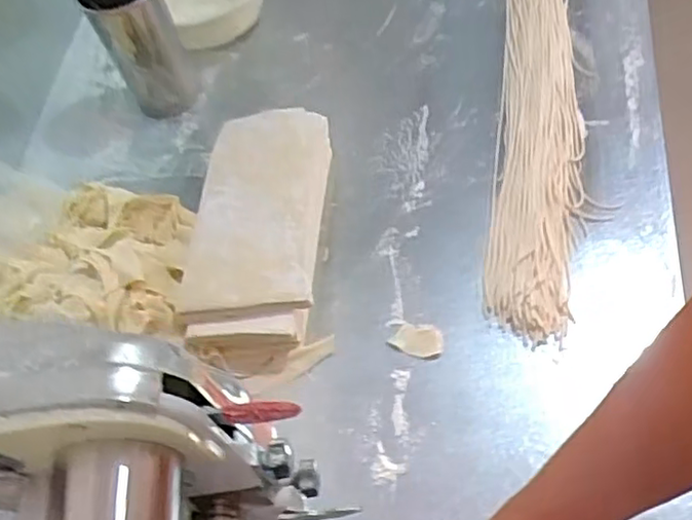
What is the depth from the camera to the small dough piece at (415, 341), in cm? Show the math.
Opposite edges: (387, 339), (443, 344)
Real size across the view ≈ 5.8 cm
Size in pixels = √((443 - 387)² + (344 - 339)²) = 56 px
Focal length ≈ 690 px
Distance from the camera = focal length · real size / size in pixels = 690 · 5.8 / 56 = 71.5 cm
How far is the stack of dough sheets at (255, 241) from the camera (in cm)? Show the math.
Opposite edges: (283, 109), (235, 372)
Real size across the view ≈ 29.1 cm
Size in pixels = √((283 - 235)² + (372 - 109)²) = 267 px
Distance from the camera = focal length · real size / size in pixels = 690 · 29.1 / 267 = 75.2 cm
